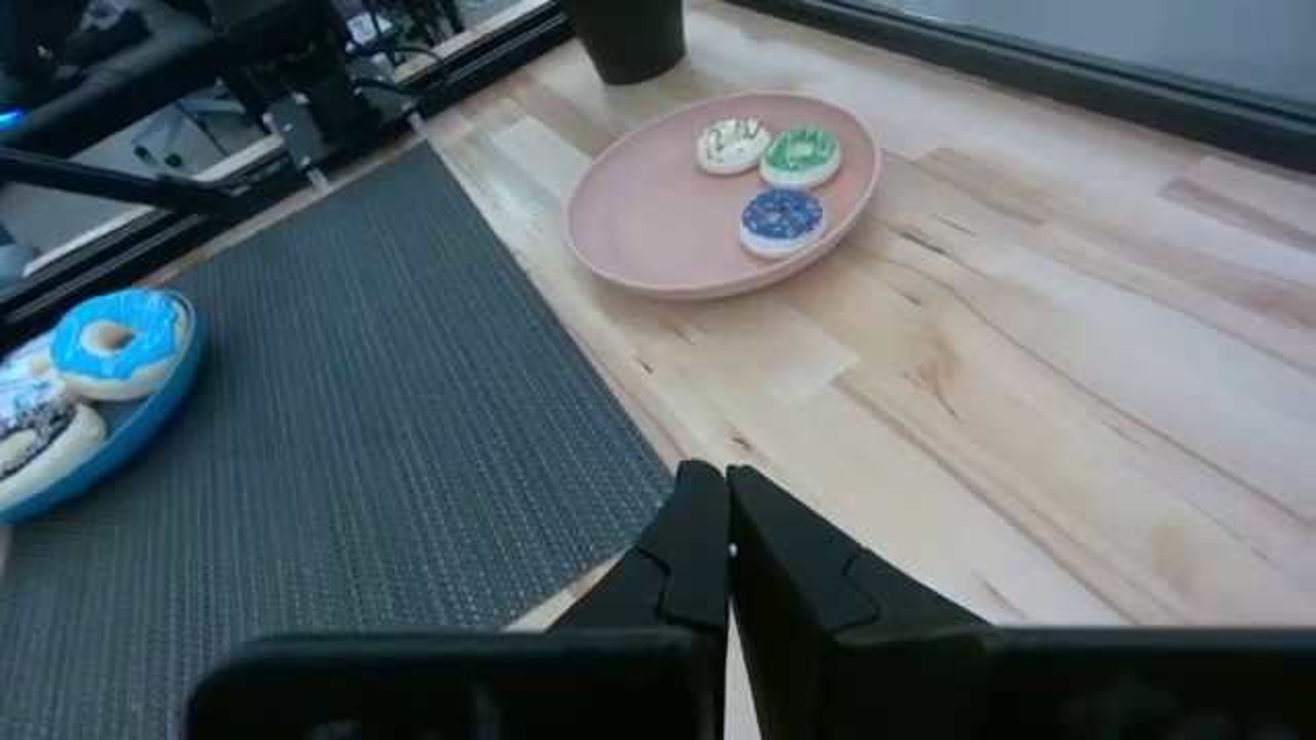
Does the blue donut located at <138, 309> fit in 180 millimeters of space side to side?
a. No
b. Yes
b.
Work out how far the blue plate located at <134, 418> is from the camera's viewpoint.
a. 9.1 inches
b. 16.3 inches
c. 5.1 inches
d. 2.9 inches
b.
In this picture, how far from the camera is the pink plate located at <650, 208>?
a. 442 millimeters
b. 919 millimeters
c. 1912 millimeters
a.
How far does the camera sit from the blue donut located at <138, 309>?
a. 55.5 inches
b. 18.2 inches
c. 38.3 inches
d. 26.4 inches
b.
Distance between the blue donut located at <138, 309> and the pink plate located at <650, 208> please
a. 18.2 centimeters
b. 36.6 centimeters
b.
